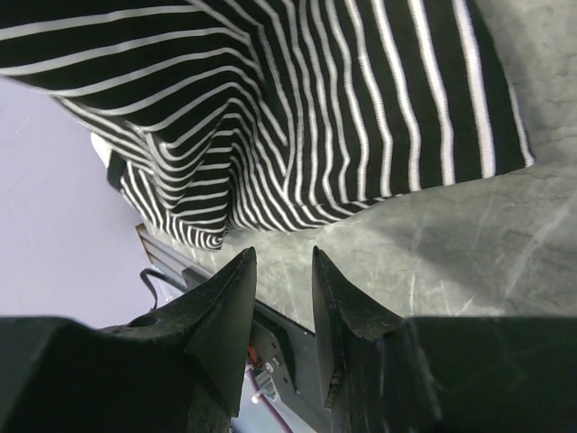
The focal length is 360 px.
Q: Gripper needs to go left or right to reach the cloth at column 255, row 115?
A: left
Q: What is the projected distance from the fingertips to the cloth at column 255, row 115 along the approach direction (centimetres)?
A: 7.9 centimetres
